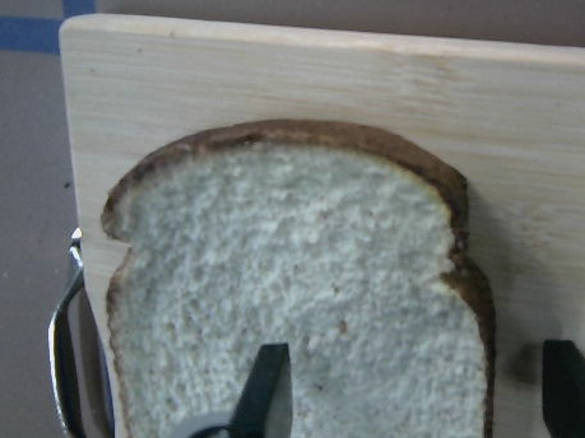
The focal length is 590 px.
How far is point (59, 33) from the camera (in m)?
0.167
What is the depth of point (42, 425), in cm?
21.6
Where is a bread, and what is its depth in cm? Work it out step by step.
Pixel: (307, 234)
Opposite edges: (108, 290), (488, 290)
Apparent span = 488 - 108 = 380 px
True span ≈ 9.7 cm
Depth = focal length × true span / apparent span = 590 × 9.7 / 380 = 15.1 cm
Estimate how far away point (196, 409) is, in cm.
16.3
